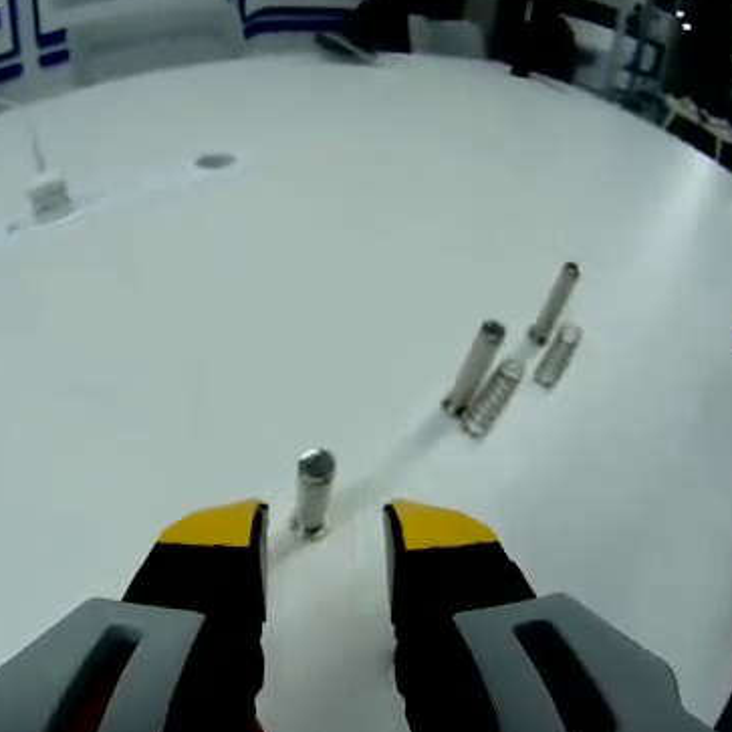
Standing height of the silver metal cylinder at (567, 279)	2.2 inches
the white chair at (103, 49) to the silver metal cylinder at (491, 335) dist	37.1 inches
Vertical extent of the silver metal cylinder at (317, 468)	2.2 inches
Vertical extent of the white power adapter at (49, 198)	1.6 inches
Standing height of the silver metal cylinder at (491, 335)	2.2 inches
